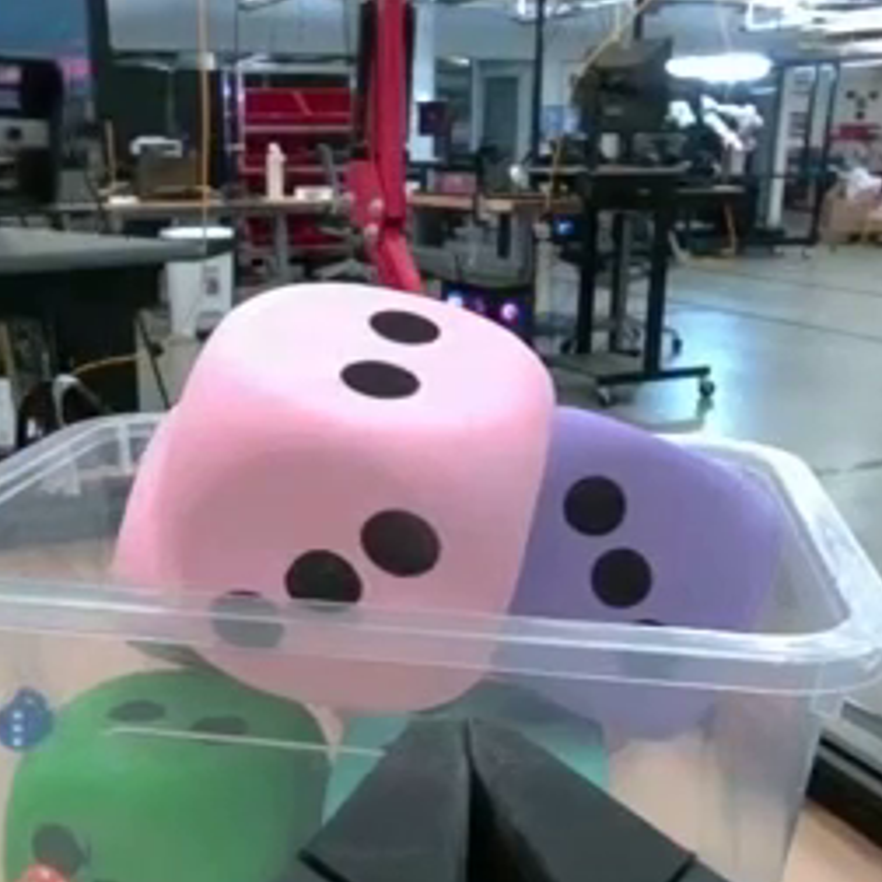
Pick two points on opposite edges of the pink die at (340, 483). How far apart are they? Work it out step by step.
Physical size ≈ 9.9 cm
Edges: (276, 690), (400, 296)
Size in pixels = √((400 - 276)² + (690 - 296)²) = 413 px
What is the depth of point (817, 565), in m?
0.28
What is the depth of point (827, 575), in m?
0.28
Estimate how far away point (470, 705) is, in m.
0.26
